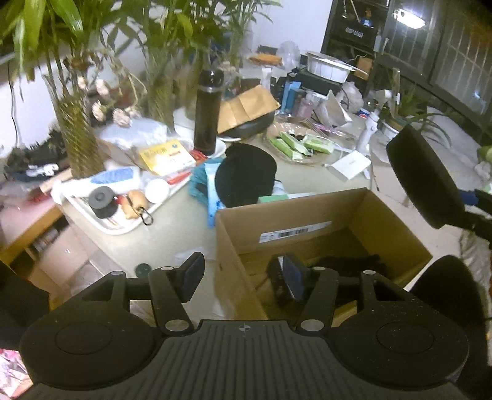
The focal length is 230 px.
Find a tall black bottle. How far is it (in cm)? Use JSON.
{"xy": [207, 111], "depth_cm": 53.8}
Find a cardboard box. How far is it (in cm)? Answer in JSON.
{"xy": [396, 222], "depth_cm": 29.3}
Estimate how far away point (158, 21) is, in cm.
40.8
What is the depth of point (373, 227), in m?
0.33
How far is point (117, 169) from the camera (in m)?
0.47
